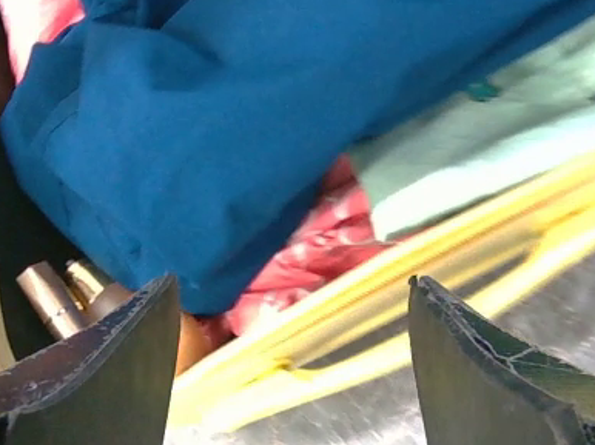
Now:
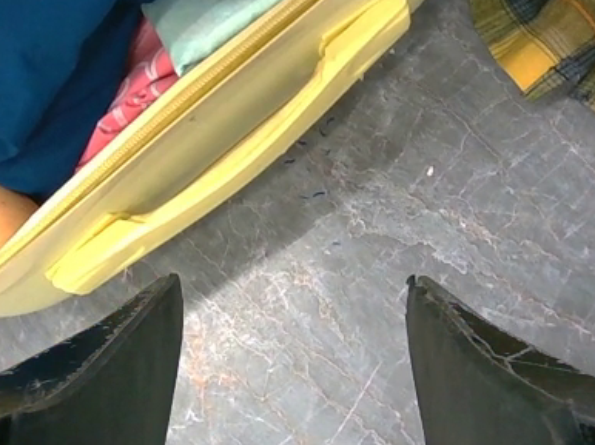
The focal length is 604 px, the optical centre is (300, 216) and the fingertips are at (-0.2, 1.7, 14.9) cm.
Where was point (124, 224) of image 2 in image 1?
[291, 375]
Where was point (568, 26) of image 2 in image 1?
out of view
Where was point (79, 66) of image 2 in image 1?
[278, 218]
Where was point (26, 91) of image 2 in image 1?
[223, 238]
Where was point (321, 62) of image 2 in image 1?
[534, 242]
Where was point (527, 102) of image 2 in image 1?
out of view
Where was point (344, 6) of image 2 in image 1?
[578, 196]
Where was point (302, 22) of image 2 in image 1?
[532, 213]
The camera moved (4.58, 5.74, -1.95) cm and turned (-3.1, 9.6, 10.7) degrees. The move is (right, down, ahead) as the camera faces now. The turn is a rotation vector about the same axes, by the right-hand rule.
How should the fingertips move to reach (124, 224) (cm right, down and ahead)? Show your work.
Match in image 1: (291, 375)
Lens distortion: small
With the camera's turn undone = (291, 375) rotated by (3.1, -9.6, -10.7) degrees = (217, 351)
Parallax in y = 351 - 224 = 127 px
Pixels from centre = 351 - 216 = 135 px
Depth = (focal length * move down - pixels from centre * move ahead) / parallax = (604 * 5.74 - 135 * (-1.95)) / 127 = (3466.96 - (-263.25)) / 127 = 3730.21 / 127 = 29.4 cm
Right of the camera = (x - centre x) * depth / focal length = (124 - 300) * 29.4 / 604 = -8.6 cm
Down from the camera = (y - centre y) * depth / focal length = (224 - 216) * 29.4 / 604 = 0.4 cm
From the fingertips = (right, down, depth) - fingertips = (-8.6, 0.4, 29.4) - (-0.2, 1.7, 14.9) = (-8.4, -1.3, 14.5) cm
Would the fingertips close on that exact spot? no
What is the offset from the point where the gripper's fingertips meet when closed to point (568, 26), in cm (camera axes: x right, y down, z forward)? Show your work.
Match in image 1: out of view, so can't triangulate
Depth by eye ≈ 31.5 cm
Right of the camera ≈ 14.1 cm
Down from the camera ≈ -10.0 cm
From the fingertips = (right, down, depth) - fingertips = (14.1, -10.0, 31.5) - (-0.2, 1.7, 14.9) = (14.3, -11.7, 16.6) cm
Would the fingertips close on that exact spot? no
